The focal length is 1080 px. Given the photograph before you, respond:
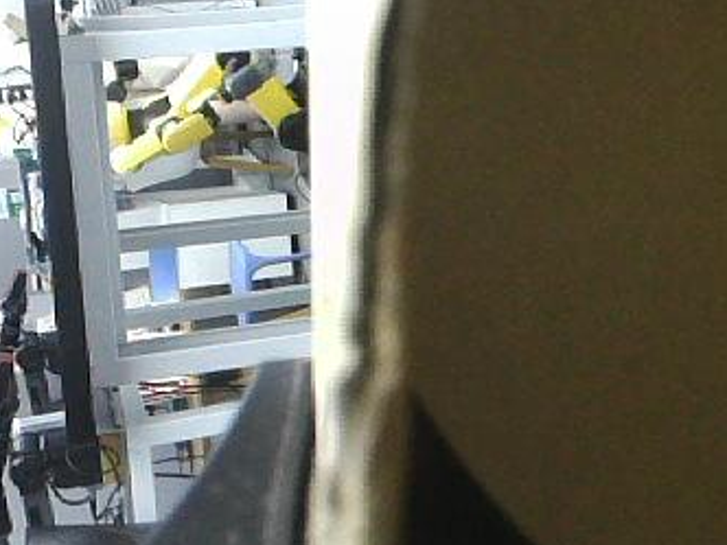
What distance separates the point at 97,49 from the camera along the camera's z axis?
5.875 ft

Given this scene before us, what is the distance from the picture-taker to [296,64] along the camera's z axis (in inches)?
141.91

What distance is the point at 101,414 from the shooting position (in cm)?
196.5

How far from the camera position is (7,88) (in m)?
2.778

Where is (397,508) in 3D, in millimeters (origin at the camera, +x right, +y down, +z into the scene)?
(3, 18, 87)

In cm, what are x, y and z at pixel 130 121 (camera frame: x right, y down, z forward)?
(-77.6, -50.1, 354.5)

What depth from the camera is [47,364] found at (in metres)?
2.346

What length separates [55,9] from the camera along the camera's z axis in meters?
1.747

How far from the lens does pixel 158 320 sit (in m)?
2.494

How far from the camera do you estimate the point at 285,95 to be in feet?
11.833

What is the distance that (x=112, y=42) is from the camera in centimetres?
179.3

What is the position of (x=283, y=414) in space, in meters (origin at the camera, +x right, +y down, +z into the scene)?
(-0.007, 0.013, 0.103)
